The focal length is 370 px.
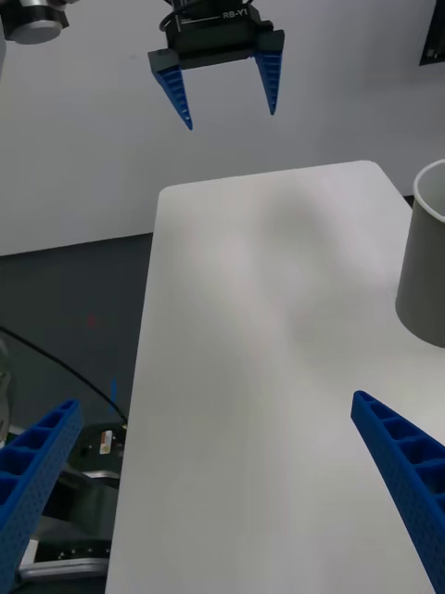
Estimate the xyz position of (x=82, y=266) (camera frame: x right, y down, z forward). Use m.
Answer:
(-0.743, -0.180, 1.983)

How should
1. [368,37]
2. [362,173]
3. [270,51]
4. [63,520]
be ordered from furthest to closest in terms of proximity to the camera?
1. [368,37]
2. [362,173]
3. [63,520]
4. [270,51]

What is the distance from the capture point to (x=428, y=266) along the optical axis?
489mm

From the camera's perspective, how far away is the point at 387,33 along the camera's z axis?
149.2 cm

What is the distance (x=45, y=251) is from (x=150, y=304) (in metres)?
1.702

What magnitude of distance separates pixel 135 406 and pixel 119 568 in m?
0.205

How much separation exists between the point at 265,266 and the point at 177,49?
41.4cm

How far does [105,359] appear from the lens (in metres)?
1.533

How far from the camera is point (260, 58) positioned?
460mm

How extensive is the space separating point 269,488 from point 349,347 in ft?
0.836

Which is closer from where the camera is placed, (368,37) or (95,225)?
(368,37)

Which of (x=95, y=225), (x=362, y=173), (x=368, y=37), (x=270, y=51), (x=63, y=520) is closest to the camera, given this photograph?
(x=270, y=51)

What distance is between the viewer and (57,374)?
150.8 cm

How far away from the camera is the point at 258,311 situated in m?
0.667

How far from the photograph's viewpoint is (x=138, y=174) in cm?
182.4

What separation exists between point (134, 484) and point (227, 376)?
202mm

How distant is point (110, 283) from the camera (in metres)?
1.864

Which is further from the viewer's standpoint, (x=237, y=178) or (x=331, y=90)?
(x=331, y=90)

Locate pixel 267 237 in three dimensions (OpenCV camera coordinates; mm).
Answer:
(107, -140, 814)

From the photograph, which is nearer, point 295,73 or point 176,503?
point 176,503

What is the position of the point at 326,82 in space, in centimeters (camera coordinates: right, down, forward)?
(47.7, -96.7, 160.0)

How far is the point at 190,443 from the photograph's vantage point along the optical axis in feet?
1.670

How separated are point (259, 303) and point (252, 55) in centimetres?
38.9
